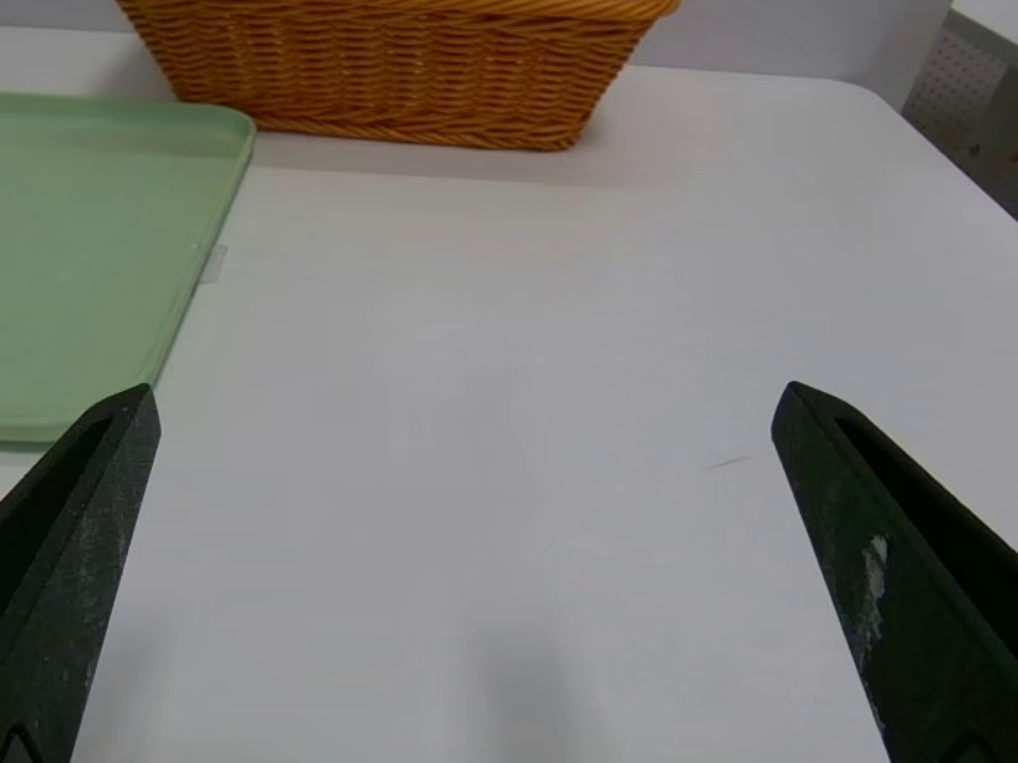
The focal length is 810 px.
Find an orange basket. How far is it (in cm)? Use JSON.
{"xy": [428, 67], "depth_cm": 41.1}
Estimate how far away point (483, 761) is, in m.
0.193
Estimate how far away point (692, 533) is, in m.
0.250
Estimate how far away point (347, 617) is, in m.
0.222
